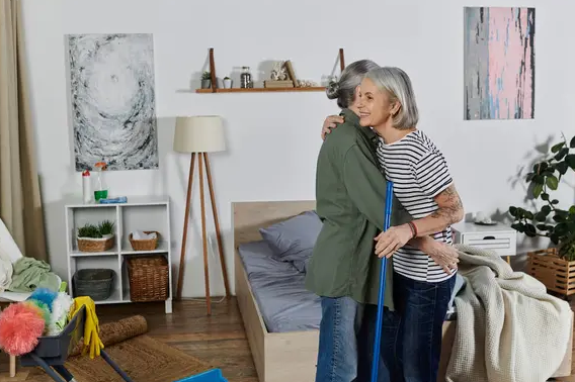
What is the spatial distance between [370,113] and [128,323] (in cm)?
241

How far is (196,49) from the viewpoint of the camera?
4.69m

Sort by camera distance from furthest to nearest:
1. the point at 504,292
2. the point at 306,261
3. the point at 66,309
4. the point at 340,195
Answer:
the point at 306,261 > the point at 504,292 > the point at 66,309 > the point at 340,195

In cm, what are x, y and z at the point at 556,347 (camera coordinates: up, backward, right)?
(-69, -316, 118)

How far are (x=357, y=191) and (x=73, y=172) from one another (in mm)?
3046

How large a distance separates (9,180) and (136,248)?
0.86 meters

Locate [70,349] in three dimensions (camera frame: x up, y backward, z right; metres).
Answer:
(-0.58, -2.64, -0.80)

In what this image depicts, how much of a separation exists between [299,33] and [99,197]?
5.53 ft

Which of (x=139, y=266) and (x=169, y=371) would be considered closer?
(x=169, y=371)

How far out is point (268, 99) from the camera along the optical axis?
15.7ft

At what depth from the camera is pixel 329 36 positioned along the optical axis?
480cm

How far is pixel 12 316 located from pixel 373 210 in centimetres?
128

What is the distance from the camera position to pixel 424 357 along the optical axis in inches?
89.4

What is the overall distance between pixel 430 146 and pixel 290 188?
9.26 ft

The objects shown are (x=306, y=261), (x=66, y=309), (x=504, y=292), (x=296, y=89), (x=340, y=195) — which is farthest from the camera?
(x=296, y=89)

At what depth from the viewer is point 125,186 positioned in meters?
4.73

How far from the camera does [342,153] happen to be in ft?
6.96

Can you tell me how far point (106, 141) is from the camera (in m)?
4.66

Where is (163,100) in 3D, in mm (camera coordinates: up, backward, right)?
(593, -4692, -811)

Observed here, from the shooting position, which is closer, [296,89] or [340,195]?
[340,195]

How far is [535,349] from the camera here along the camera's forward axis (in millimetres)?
3147

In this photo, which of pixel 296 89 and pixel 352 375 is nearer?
pixel 352 375

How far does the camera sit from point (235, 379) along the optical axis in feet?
11.1
